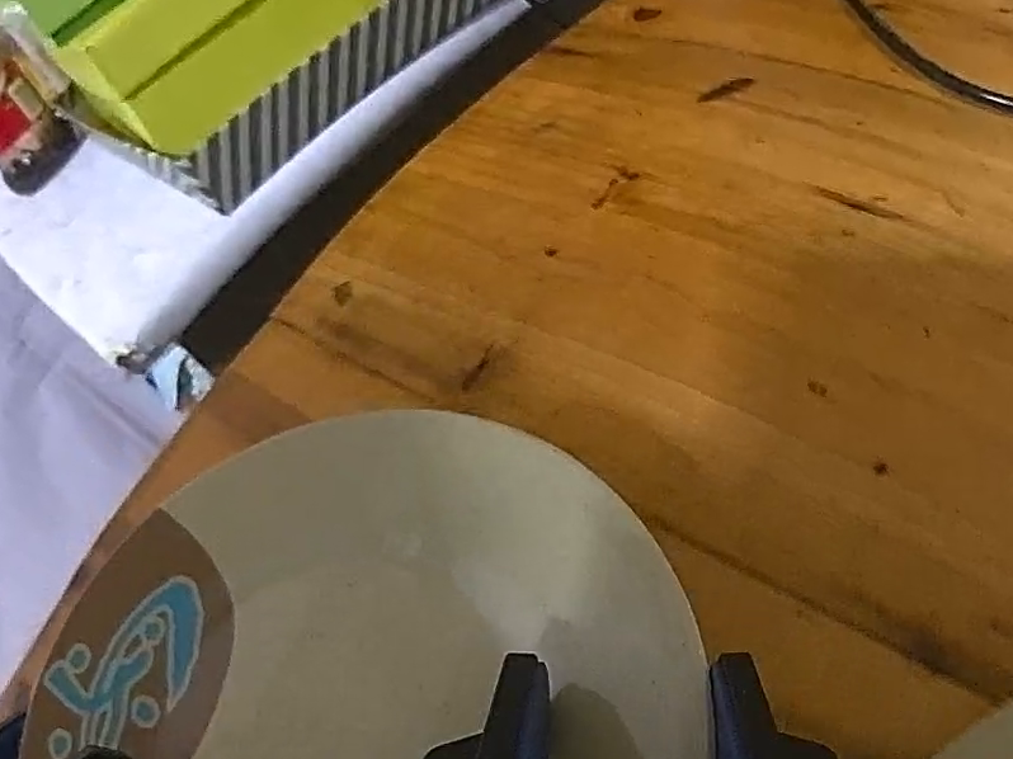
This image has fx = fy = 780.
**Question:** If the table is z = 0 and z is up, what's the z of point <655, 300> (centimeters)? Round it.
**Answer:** Its height is 0 centimetres.

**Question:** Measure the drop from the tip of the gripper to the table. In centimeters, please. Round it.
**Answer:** The drop is 4 centimetres.

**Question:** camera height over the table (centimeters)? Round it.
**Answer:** The camera is at 16 centimetres.

